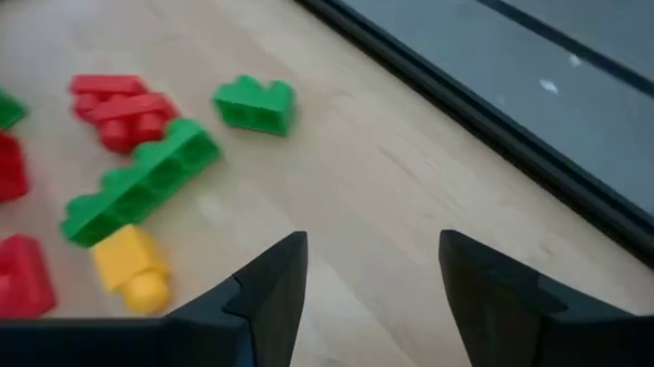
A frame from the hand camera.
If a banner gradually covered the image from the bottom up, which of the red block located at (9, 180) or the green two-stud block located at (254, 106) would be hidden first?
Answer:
the red block
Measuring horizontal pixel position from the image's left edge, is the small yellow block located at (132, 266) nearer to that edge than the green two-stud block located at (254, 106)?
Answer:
yes
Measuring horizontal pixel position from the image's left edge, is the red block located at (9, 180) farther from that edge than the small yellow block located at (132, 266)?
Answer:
no
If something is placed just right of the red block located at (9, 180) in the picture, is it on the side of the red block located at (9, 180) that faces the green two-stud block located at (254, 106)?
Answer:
yes
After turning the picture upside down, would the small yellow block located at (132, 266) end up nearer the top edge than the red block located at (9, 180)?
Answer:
yes
